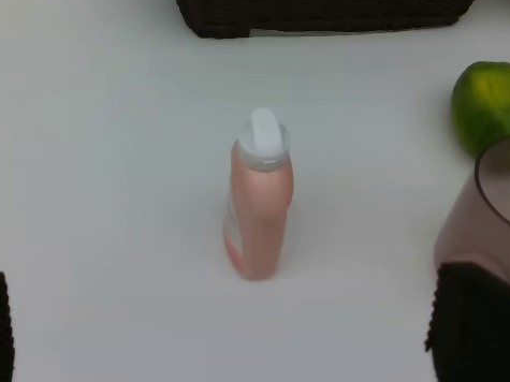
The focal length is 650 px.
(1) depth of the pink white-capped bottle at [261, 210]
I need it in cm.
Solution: 34.5
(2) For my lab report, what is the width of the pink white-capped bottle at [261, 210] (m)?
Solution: 0.034
